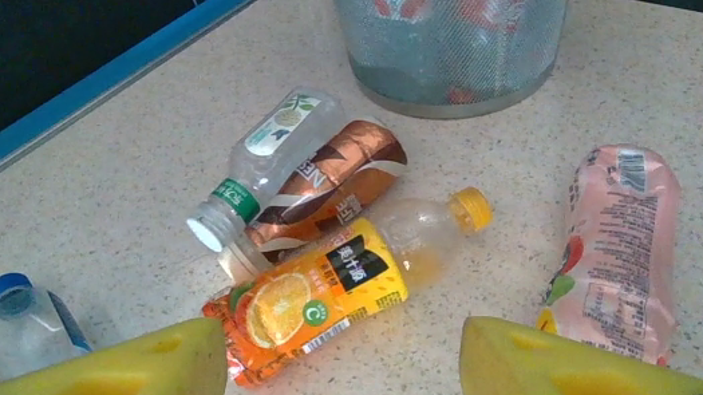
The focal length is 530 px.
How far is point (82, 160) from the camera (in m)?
0.563
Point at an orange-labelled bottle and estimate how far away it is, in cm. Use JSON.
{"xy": [332, 285], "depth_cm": 32.7}
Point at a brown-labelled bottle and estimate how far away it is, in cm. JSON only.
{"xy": [339, 172], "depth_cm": 39.6}
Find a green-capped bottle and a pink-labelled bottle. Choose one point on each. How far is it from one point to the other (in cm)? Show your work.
Green-capped bottle: at (259, 160), depth ≈ 42.6 cm
Pink-labelled bottle: at (613, 252), depth ≈ 29.8 cm
Offset in the image plane ≈ 22.7 cm
Depth offset = 42.6 - 29.8 = 12.8 cm
Straight-line distance = sqrt(offset in the image plane^2 + depth offset^2) = sqrt(22.7^2 + 12.8^2) = 26.1 cm
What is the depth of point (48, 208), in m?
0.518
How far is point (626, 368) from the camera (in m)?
0.070
